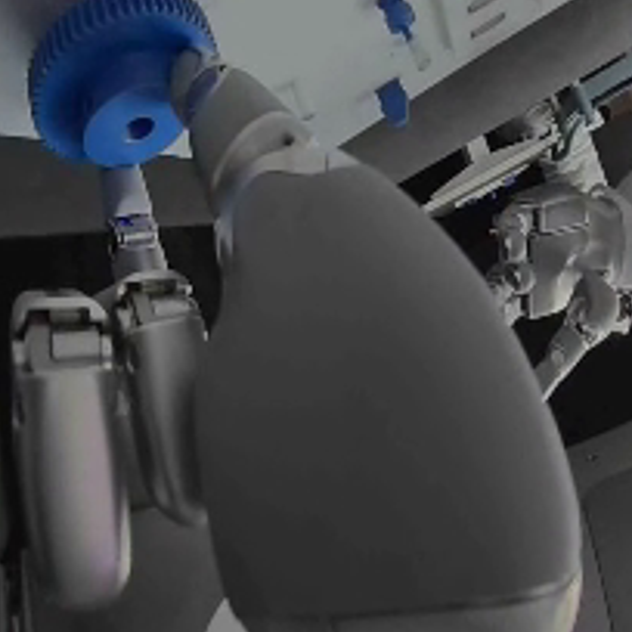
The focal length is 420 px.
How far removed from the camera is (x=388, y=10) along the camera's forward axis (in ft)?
0.552

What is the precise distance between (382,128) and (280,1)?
0.834ft

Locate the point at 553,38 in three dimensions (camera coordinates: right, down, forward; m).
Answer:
(0.241, -0.204, 0.343)

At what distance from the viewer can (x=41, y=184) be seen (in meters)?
0.194

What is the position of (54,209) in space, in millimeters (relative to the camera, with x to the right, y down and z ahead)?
(-166, -53, 226)

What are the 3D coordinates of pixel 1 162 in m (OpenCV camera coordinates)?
(-0.150, -0.057, 0.156)

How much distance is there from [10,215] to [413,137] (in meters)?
0.412

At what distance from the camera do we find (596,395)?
2783mm

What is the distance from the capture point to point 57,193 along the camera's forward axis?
21.0 cm

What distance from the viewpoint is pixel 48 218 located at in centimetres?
23.2

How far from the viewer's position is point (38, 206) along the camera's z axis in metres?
0.212

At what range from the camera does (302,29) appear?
0.169m

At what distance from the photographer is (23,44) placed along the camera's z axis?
0.316ft

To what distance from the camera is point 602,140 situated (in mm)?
1226
